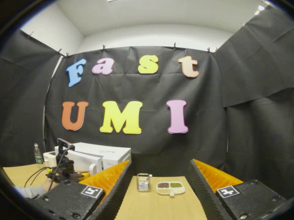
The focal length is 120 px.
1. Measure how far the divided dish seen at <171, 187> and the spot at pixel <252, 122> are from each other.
68.9 centimeters
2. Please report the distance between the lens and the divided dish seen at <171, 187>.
54.3 centimeters
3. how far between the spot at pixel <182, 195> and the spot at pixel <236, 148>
54.2 centimeters
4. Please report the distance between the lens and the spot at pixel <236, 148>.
63.7 centimeters
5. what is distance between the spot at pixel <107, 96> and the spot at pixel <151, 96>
39.5 centimeters
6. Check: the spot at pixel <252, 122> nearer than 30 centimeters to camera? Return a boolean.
False
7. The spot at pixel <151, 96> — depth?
100.2 centimeters
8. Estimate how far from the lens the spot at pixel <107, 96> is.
101.3 centimeters
